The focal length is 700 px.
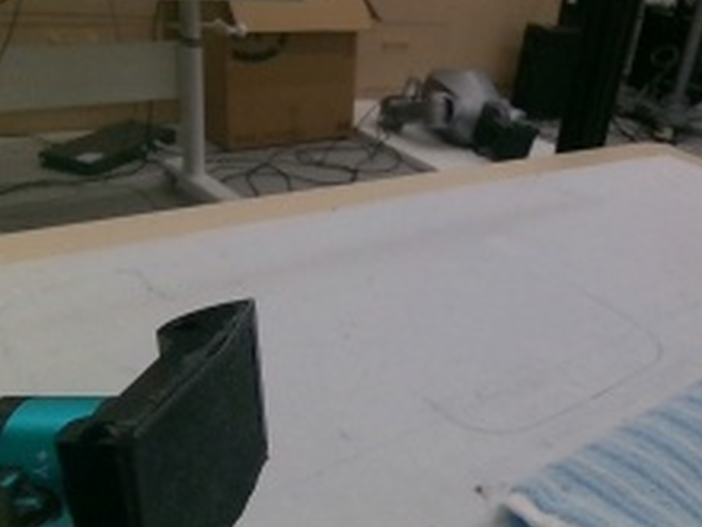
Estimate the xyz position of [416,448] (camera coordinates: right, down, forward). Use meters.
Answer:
(0.026, 0.072, 0.266)

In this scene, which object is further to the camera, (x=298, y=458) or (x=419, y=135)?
(x=419, y=135)

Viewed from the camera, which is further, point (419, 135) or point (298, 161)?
point (419, 135)

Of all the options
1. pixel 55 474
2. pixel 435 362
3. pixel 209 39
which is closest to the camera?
pixel 55 474

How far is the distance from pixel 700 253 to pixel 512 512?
308mm

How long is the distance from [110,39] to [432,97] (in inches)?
44.42

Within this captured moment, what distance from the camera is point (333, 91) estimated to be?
8.675 ft

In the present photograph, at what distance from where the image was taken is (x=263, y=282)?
14.92 inches

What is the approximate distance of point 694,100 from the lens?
3.561m

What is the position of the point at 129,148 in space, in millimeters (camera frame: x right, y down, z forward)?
(-682, -354, 2311)

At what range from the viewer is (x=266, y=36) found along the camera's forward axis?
94.97 inches

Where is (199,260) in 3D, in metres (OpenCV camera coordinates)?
(-0.081, -0.001, 0.396)

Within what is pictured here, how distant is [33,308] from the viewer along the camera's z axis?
1.121 ft

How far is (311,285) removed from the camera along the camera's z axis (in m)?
0.377

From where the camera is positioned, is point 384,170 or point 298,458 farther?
point 384,170

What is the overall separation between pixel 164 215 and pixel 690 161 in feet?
1.687

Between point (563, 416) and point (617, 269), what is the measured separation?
0.551 ft

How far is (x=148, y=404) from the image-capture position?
0.072m

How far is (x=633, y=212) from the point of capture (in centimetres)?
52.1

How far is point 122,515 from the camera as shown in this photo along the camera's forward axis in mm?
67

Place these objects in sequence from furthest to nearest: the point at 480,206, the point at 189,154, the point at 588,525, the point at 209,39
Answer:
the point at 209,39, the point at 189,154, the point at 480,206, the point at 588,525

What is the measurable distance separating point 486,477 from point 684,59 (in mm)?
3642

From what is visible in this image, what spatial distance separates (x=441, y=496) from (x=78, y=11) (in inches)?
86.89
